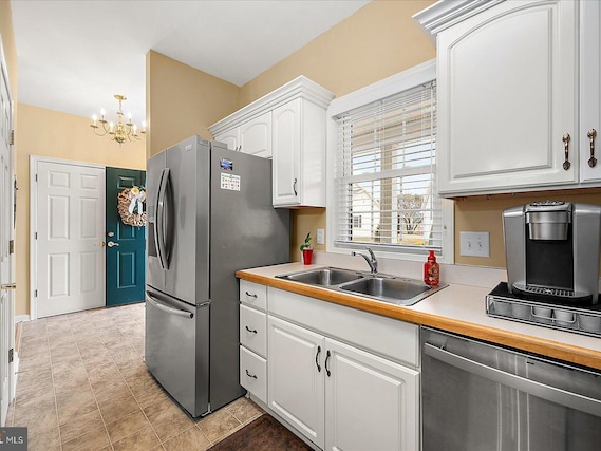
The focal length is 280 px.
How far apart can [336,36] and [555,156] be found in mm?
1876

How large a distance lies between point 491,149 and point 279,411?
1786 mm

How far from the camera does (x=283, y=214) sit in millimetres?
2378

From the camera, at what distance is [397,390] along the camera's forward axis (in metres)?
1.17

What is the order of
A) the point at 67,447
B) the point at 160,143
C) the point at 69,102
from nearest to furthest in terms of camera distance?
the point at 67,447 → the point at 160,143 → the point at 69,102

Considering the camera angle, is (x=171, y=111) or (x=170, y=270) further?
(x=171, y=111)

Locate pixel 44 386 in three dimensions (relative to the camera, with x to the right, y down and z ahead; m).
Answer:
(-1.96, 1.23, 2.12)

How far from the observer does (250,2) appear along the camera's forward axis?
208cm

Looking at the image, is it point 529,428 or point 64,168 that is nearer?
point 529,428

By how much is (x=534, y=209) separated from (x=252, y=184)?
5.34ft

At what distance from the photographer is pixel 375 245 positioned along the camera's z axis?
2.05 metres

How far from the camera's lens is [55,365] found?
2430mm

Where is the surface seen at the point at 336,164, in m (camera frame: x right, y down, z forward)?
(0.28, -0.49, 2.28)

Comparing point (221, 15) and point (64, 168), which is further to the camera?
point (64, 168)

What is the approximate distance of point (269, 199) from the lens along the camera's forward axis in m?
2.25

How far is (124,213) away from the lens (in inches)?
168

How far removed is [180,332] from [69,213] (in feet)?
10.9

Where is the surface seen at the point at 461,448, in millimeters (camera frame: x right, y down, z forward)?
(564, 785, 1020)

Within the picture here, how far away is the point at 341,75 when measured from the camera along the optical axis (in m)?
2.26

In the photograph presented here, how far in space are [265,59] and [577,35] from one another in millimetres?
2381

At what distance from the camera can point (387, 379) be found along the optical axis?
3.95 ft

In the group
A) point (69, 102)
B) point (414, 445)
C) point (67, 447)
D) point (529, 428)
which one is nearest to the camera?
point (529, 428)

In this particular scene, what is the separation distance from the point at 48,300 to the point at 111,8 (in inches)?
145
